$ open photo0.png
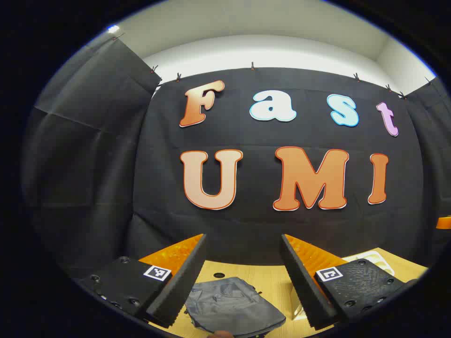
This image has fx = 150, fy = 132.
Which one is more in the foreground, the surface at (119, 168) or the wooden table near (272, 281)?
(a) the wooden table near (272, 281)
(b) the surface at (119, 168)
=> (a)
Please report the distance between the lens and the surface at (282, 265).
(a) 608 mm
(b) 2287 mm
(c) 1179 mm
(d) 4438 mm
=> (a)
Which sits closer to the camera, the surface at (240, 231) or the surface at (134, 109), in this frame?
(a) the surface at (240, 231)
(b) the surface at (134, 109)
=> (a)
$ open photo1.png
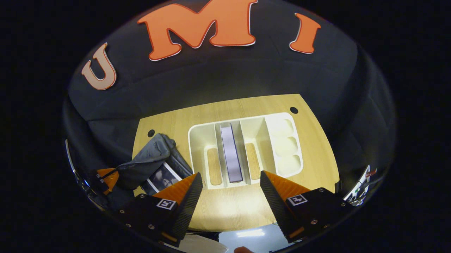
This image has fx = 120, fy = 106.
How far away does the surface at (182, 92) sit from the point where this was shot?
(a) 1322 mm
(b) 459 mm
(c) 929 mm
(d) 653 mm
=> (b)
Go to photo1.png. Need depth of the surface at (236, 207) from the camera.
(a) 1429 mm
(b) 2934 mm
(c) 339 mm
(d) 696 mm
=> (c)
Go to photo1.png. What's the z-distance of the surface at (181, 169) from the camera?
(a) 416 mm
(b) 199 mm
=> (a)
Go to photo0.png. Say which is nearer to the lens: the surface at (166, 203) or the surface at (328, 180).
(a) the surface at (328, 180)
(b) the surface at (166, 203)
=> (a)
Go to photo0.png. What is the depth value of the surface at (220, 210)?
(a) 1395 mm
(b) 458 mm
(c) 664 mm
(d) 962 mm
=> (c)
